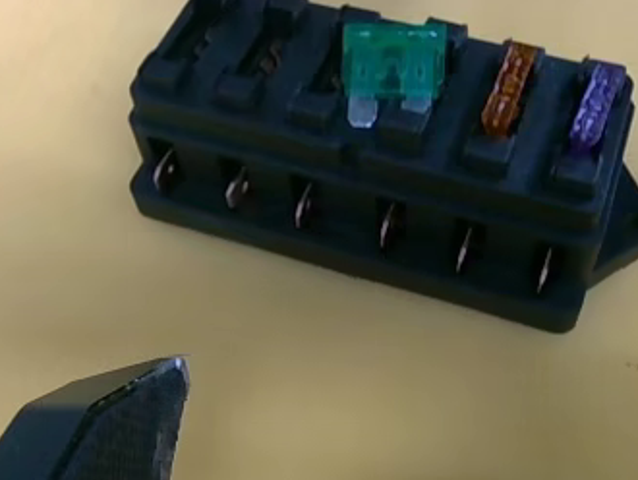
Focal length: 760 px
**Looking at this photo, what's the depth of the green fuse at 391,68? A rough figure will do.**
about 14cm

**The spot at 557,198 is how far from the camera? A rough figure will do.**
about 13cm

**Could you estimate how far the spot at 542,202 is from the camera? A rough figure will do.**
about 13cm

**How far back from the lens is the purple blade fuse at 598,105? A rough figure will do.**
about 13cm

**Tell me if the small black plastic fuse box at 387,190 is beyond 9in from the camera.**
no

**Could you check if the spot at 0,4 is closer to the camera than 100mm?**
no

